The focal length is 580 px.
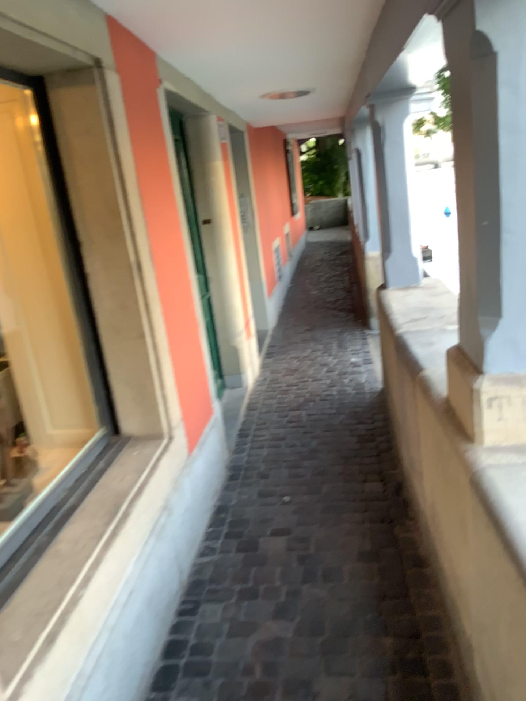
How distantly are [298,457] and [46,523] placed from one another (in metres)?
1.65

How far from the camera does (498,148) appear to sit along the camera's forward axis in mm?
1332

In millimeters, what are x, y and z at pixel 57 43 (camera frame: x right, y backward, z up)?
(-600, -1683, 885)

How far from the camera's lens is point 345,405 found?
12.6 ft

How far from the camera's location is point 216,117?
14.0ft

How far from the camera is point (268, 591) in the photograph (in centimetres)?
214

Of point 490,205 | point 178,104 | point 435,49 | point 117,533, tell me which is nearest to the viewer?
point 490,205

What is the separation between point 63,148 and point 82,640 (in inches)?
61.8

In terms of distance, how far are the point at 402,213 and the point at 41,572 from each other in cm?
280

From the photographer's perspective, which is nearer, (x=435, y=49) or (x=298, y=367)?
(x=435, y=49)

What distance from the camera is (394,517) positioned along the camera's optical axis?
252 cm

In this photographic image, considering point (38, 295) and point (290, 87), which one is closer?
point (38, 295)

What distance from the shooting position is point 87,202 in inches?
81.5

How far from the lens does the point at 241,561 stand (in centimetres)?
234

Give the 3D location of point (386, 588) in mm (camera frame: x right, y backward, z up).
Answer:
(439, -2082, -864)

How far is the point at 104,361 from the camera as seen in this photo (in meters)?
2.25

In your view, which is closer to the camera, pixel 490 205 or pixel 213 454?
pixel 490 205

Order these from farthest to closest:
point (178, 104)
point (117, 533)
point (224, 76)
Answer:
point (178, 104) → point (224, 76) → point (117, 533)

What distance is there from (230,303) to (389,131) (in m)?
1.60

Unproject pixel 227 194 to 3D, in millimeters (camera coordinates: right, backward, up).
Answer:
(-274, -4336, 1153)

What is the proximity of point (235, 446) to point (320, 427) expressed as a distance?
1.76 feet

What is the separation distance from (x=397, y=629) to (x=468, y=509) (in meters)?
0.71

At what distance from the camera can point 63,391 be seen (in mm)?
2418
